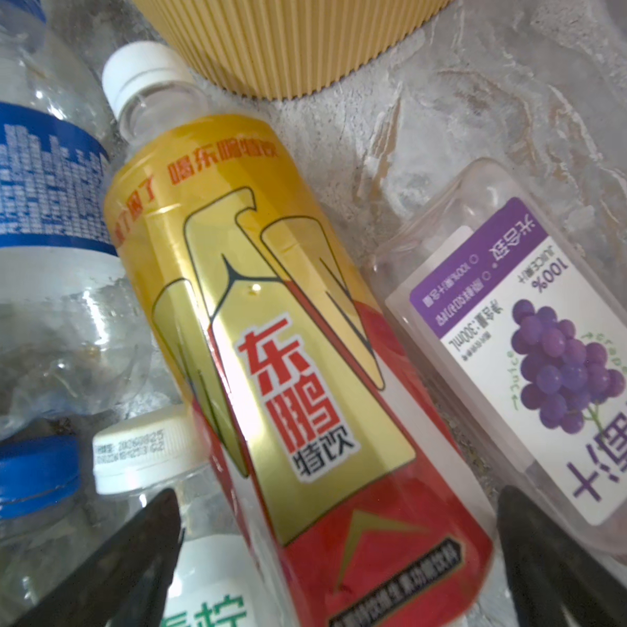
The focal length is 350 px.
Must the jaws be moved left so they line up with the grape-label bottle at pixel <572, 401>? No
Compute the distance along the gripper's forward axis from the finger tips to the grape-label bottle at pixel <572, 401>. The forward offset of the grape-label bottle at pixel <572, 401> from the gripper's fingertips along the gripper's axis is 2.8 cm.
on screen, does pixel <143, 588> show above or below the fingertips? In the 2D image, pixel <143, 588> is below the fingertips.
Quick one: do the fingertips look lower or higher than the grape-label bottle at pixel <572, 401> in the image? In the image, the fingertips appear lower than the grape-label bottle at pixel <572, 401>.
